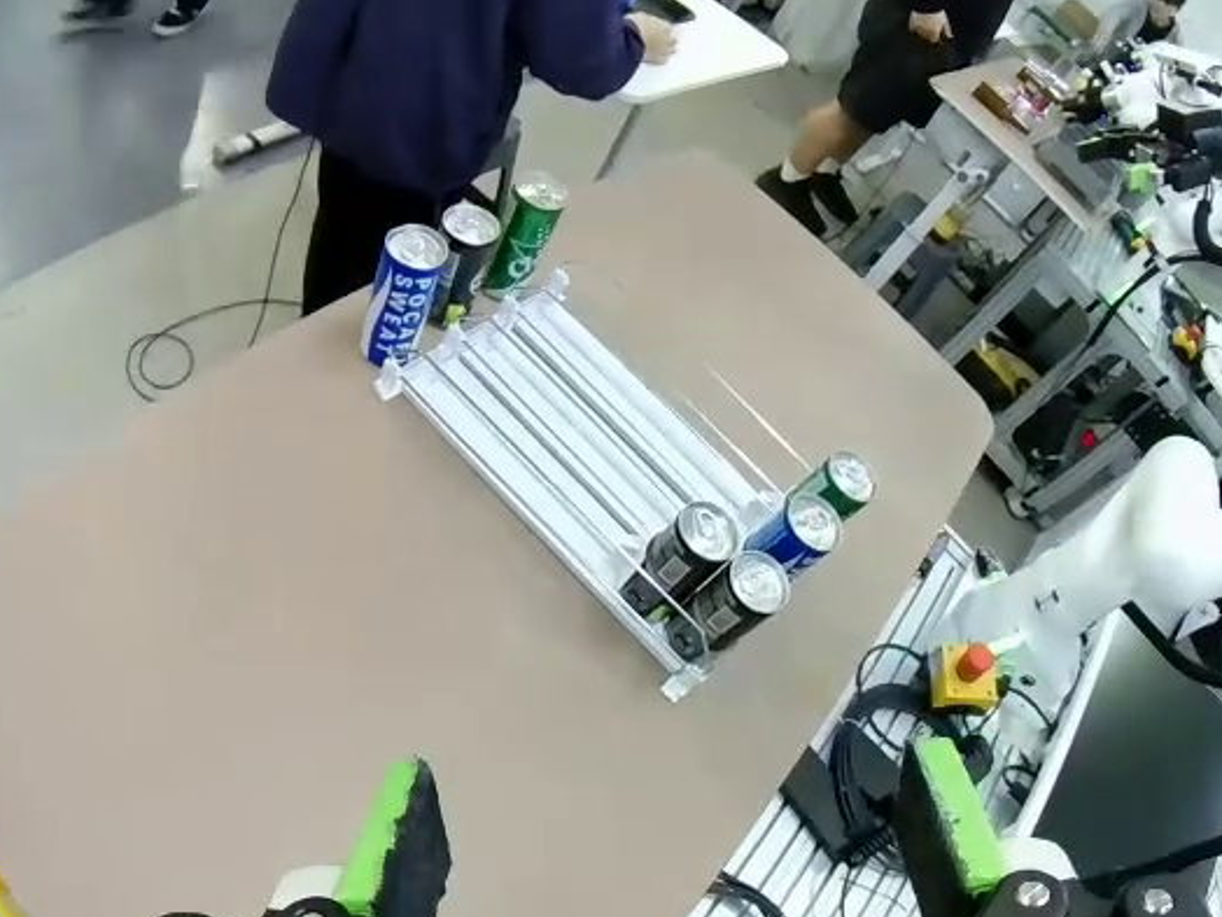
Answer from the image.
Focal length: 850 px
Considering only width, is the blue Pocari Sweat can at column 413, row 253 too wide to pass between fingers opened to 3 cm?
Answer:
Yes
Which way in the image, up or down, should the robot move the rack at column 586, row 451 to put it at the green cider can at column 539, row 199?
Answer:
up
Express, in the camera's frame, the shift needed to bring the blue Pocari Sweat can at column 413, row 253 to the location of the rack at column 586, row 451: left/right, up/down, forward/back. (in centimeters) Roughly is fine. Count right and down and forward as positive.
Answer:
[14, 15, 13]
